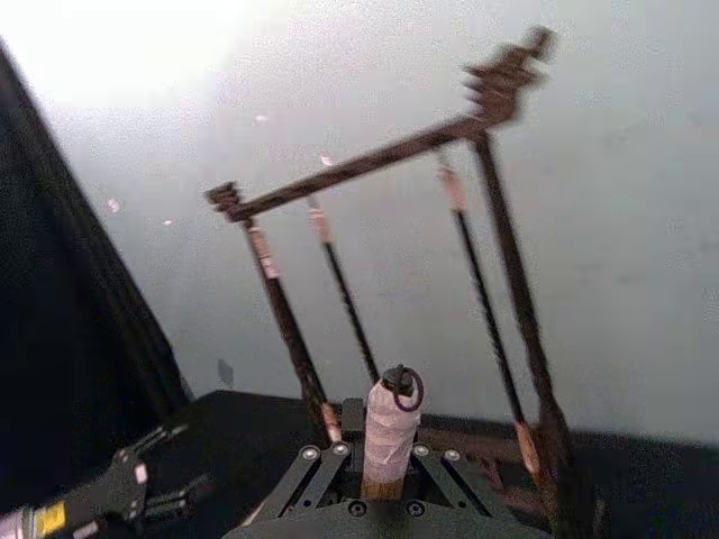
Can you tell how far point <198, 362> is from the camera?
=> 39.6 in
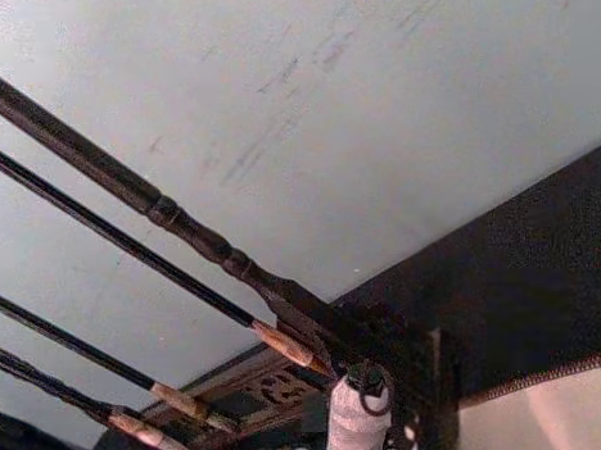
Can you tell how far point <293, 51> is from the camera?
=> 13.3 in
